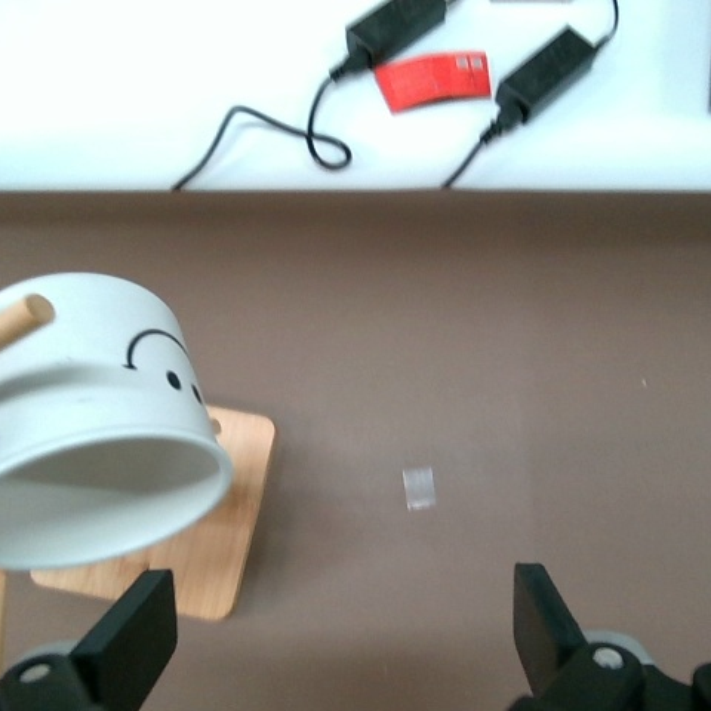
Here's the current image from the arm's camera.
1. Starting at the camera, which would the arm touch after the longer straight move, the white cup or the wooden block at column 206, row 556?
The wooden block.
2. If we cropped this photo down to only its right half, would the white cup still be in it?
No.
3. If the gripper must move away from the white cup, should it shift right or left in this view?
Right.
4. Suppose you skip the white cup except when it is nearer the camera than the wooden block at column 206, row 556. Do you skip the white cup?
No.
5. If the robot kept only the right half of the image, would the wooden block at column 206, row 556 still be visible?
No.
